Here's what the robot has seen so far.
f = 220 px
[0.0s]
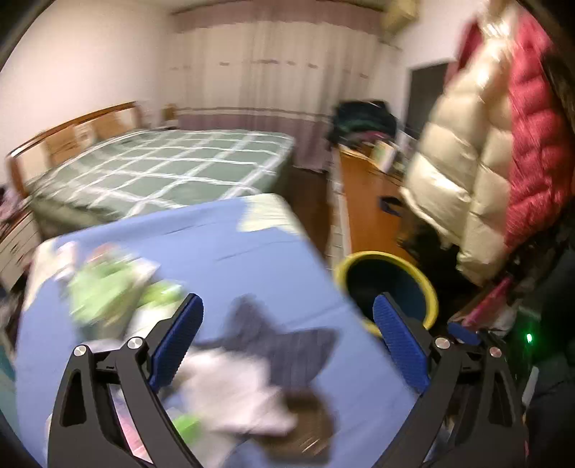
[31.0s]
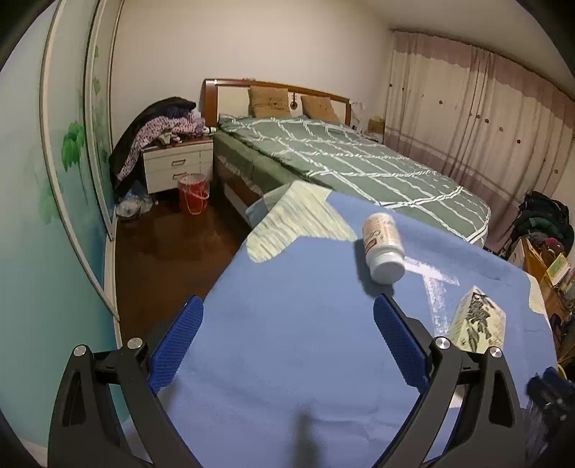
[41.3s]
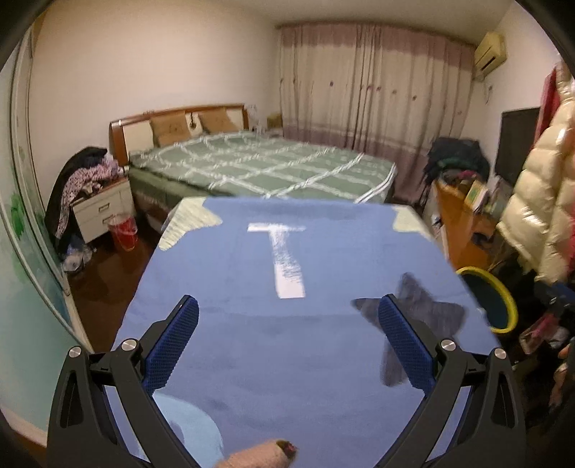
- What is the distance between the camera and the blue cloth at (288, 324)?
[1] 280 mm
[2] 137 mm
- 1
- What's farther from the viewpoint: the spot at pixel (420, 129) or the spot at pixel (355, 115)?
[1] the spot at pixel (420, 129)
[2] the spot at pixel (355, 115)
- 2
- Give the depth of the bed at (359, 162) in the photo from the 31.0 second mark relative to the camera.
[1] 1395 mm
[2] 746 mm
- 1
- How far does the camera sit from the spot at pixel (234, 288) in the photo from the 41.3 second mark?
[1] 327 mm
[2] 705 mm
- 1
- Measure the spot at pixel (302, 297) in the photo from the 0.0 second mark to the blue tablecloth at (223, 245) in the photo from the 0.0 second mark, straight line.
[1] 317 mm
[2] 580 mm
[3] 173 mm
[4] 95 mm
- 3
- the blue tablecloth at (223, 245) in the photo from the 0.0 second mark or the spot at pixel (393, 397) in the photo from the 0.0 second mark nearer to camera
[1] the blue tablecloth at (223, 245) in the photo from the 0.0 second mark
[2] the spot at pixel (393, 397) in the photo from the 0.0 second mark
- 2
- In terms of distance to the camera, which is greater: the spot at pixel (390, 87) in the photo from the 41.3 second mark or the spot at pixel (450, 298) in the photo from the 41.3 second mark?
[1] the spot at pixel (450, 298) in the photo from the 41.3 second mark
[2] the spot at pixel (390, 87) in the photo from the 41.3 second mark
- 2
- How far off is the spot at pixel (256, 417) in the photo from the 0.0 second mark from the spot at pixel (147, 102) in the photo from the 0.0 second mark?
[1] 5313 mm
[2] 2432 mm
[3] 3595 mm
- 3
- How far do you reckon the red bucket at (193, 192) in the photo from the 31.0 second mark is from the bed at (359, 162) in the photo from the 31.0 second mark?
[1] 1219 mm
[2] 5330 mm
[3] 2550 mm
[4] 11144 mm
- 1
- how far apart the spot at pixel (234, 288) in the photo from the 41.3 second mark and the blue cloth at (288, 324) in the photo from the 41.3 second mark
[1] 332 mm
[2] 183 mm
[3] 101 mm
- 3
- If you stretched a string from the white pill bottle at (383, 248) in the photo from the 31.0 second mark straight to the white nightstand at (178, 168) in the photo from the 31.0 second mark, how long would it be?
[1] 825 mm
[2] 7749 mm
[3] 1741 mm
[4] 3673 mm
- 3
